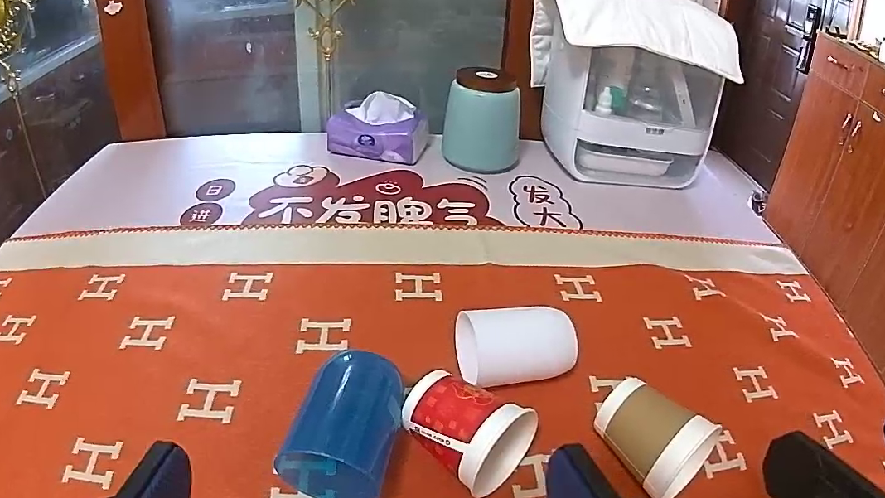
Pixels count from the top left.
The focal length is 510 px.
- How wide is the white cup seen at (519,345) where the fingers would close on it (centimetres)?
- 6.2 centimetres
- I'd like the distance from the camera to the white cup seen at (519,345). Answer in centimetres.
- It's 40.3 centimetres away.
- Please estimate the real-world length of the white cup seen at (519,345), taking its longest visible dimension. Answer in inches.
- Probably 4.2 inches.
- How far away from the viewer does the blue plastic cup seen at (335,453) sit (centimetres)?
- The depth is 31.5 centimetres.
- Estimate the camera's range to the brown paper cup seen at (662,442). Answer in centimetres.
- Depth: 31.5 centimetres.
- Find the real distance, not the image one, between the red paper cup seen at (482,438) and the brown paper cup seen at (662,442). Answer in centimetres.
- About 13.8 centimetres apart.
